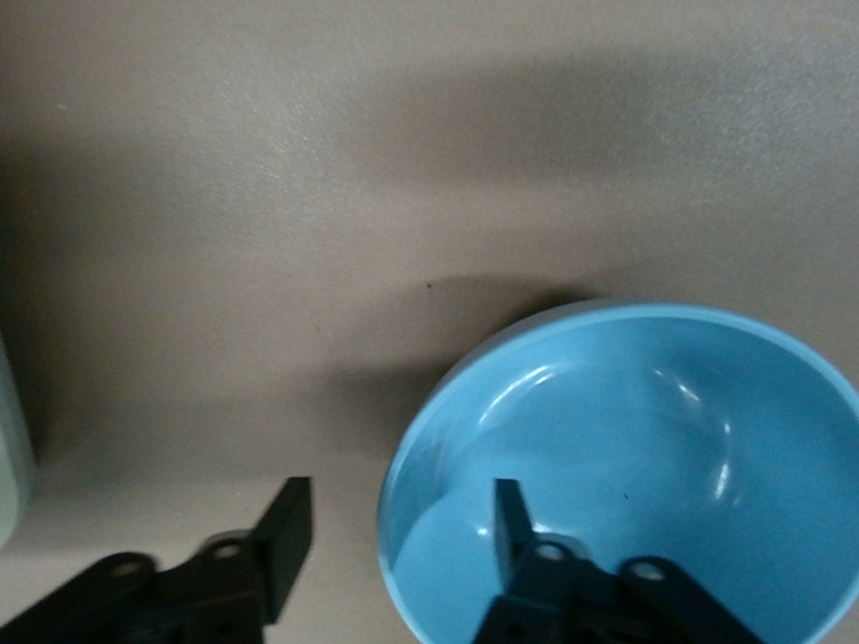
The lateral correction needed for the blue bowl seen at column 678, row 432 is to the right.
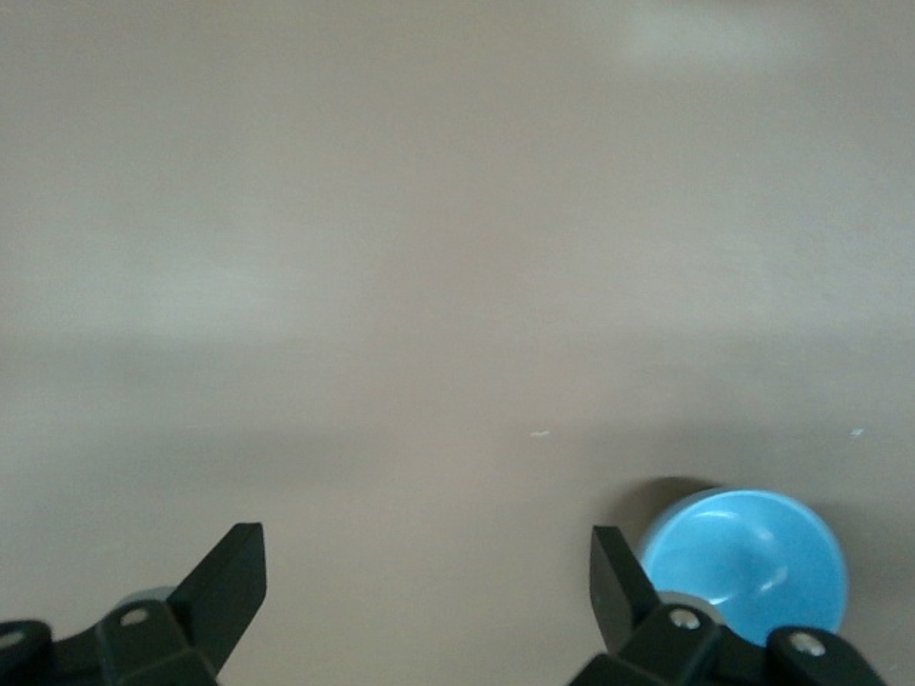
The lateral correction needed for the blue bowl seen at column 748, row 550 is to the right.
